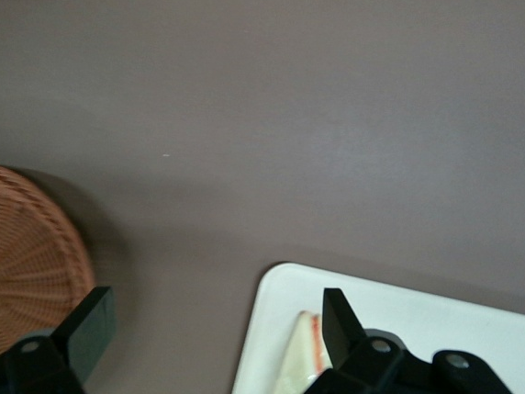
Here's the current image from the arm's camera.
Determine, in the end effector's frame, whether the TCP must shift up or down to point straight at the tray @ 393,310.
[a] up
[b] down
[b] down
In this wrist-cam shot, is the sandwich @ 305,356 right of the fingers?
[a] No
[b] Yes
[b] Yes
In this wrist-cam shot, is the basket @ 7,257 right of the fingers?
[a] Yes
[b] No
[b] No
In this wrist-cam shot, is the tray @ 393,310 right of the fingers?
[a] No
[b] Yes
[b] Yes
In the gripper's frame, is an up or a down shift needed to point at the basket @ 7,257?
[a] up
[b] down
[b] down
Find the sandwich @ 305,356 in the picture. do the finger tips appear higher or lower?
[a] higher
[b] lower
[a] higher
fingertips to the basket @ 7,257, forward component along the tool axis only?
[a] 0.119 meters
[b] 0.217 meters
[b] 0.217 meters
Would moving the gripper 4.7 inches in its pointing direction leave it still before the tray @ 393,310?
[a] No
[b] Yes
[b] Yes
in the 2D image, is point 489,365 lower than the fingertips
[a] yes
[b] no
[a] yes
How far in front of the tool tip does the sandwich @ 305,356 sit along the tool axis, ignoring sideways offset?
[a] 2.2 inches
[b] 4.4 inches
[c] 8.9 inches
[c] 8.9 inches
